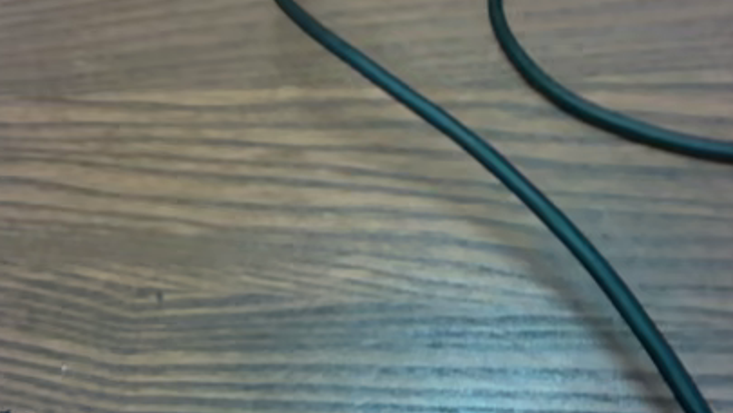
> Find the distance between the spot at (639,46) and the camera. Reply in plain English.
From where the picture was taken, the spot at (639,46) is about 17.7 centimetres away.
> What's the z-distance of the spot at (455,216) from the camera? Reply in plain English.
The depth of the spot at (455,216) is 15.9 centimetres.
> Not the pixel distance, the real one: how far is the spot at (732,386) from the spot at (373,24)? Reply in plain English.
From the spot at (732,386) to the spot at (373,24) it is 14.7 centimetres.
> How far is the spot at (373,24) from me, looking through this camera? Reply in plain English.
The depth of the spot at (373,24) is 20.2 centimetres.
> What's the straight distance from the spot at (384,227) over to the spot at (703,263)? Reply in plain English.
The distance of the spot at (384,227) from the spot at (703,263) is about 7.8 centimetres.
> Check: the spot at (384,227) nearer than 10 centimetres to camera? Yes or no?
No
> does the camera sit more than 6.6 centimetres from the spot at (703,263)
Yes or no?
Yes
